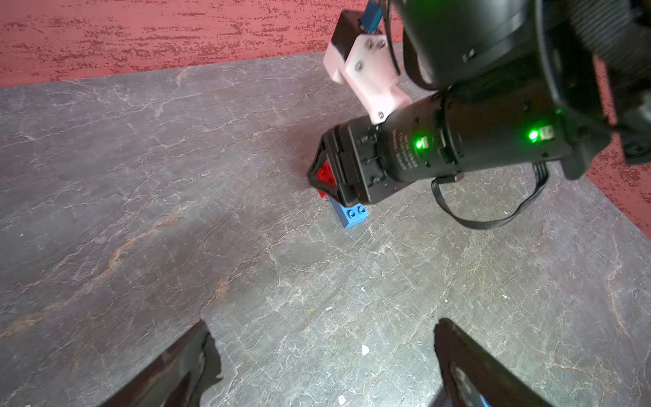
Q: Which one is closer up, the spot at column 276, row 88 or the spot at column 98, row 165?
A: the spot at column 98, row 165
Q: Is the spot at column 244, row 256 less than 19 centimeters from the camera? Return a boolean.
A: false
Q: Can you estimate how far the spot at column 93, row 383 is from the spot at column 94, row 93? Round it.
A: about 34 centimeters
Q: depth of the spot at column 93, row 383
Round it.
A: about 20 centimeters
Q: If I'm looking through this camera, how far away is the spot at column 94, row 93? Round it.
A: about 32 centimeters
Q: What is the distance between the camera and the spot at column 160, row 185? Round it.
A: about 28 centimeters
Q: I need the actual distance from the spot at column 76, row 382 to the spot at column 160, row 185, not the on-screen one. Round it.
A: about 19 centimeters
